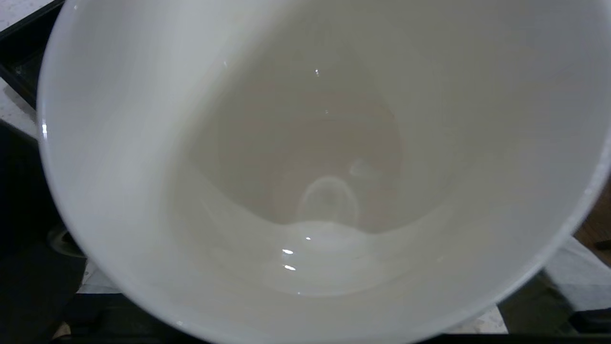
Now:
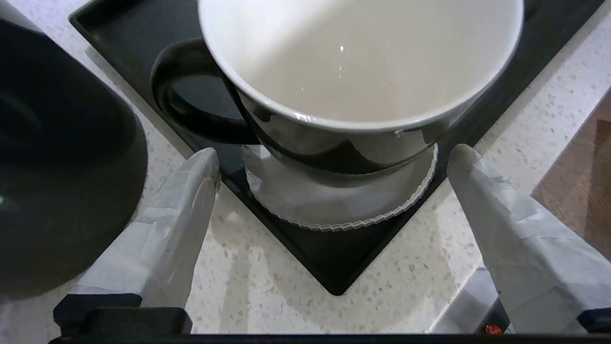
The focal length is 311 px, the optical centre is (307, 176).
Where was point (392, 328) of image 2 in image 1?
out of view
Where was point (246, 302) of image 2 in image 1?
out of view
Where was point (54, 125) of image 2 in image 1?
out of view
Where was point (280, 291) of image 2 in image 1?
out of view
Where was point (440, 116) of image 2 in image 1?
moved
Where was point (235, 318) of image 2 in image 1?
out of view
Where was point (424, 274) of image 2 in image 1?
out of view
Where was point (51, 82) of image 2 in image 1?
out of view
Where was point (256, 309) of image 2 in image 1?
out of view
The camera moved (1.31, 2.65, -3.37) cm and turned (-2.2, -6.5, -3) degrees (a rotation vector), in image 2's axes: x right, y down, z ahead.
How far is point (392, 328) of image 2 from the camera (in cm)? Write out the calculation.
Match in image 1: out of view, so can't triangulate
Depth by eye ≈ 15.5 cm
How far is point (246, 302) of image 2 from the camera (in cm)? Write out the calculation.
Match in image 1: out of view, so can't triangulate
Depth by eye ≈ 16.4 cm
